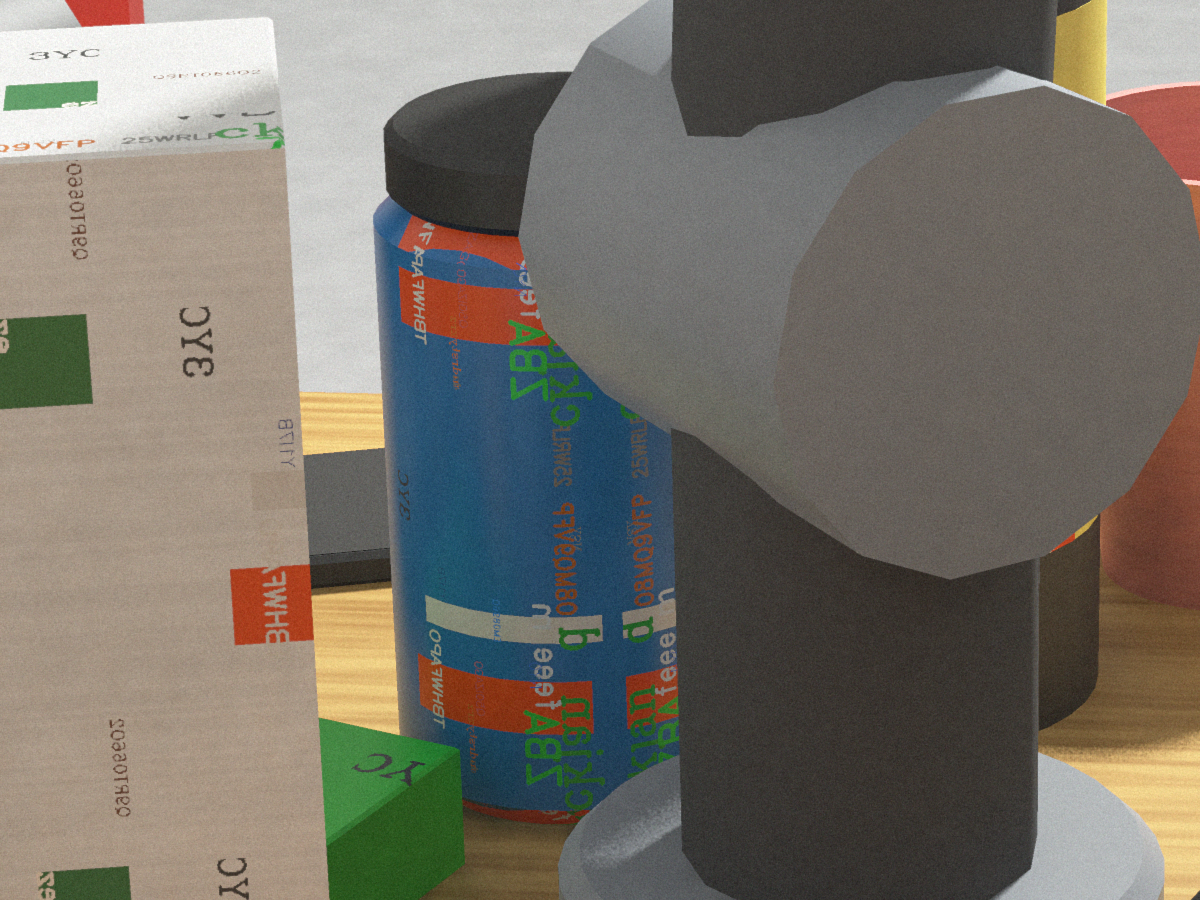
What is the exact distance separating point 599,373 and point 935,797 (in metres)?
0.096

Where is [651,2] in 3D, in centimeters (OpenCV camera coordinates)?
(0.9, -7.9, 76.4)

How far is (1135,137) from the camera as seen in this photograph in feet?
2.330

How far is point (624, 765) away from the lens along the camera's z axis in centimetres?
86.8

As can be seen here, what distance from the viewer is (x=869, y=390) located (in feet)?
2.299

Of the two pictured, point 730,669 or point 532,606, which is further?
point 532,606

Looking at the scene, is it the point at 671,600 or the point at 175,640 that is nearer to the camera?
the point at 175,640

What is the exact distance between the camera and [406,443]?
0.860 meters

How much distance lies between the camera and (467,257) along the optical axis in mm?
833

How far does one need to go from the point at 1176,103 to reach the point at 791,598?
29.3 centimetres

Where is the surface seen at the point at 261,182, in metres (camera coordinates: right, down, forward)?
(-0.048, -0.038, 0.617)

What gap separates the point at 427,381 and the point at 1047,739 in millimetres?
160

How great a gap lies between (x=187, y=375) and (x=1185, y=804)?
0.319 m

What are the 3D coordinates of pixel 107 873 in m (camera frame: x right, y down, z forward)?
(-0.074, 0.064, 0.653)

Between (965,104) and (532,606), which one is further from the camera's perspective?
(532,606)

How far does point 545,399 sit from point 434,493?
3.4 centimetres

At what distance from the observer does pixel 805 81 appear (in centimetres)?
70.6

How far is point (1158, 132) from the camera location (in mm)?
993

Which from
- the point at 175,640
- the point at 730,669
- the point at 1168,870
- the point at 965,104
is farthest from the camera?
the point at 1168,870

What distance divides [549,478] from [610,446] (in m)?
0.013

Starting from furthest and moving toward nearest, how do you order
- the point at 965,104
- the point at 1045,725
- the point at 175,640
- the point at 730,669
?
the point at 1045,725 → the point at 730,669 → the point at 965,104 → the point at 175,640

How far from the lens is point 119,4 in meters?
2.846

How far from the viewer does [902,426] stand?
706mm
